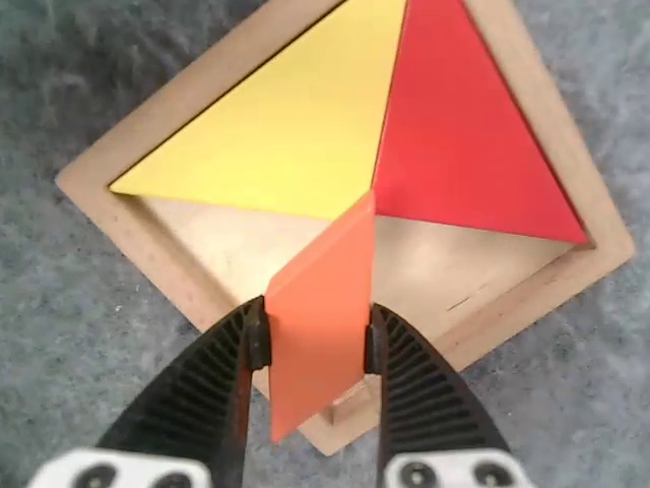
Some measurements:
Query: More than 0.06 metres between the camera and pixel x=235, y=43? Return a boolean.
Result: true
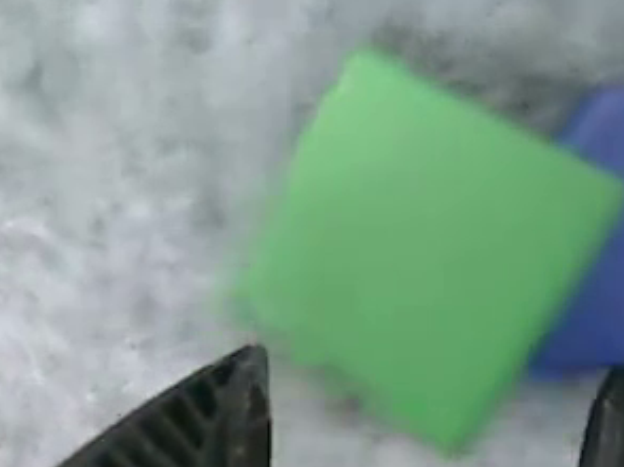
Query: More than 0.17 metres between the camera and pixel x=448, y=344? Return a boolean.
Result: false
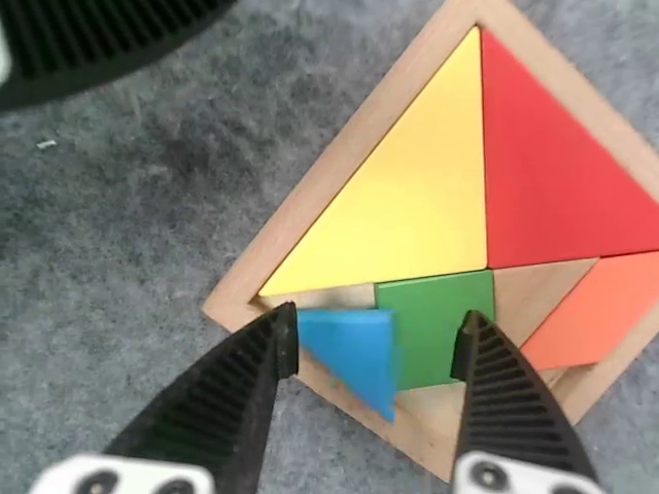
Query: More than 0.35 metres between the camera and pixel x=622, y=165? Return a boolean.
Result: false
